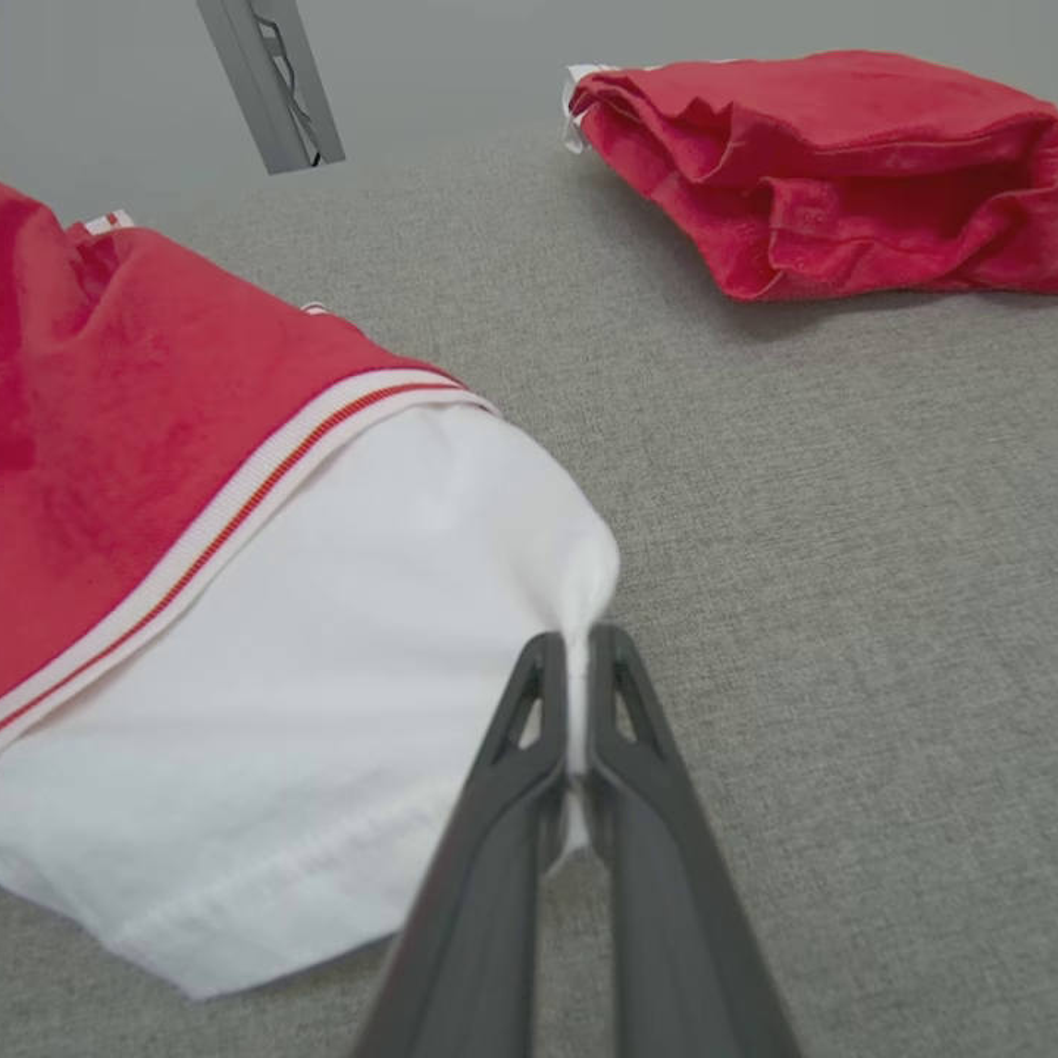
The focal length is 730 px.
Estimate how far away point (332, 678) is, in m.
0.128
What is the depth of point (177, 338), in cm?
16.5
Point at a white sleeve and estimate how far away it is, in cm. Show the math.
Pixel: (321, 692)
Edges: (94, 936), (584, 495)
Span in pixels = √((584 − 94)² + (936 − 495)²) = 659 px
Actual span ≈ 11.0 cm
Depth = focal length × actual span / span in pixels = 730 × 11.0 / 659 = 12.2 cm
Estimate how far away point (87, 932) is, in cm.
12.6
